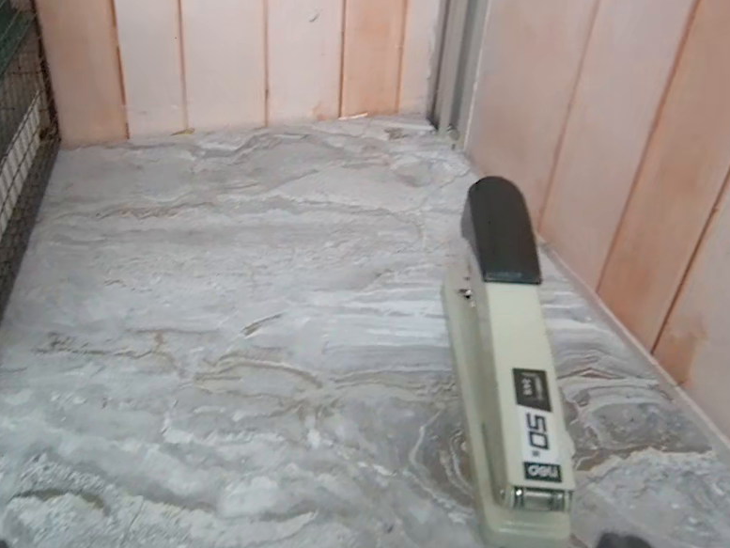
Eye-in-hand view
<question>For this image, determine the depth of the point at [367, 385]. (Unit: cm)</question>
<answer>approximately 31.3 cm</answer>
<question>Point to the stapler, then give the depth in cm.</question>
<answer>[511, 366], 26.2 cm</answer>
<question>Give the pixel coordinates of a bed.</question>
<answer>I'd need a view that shows the bed, and this one doesn't.</answer>
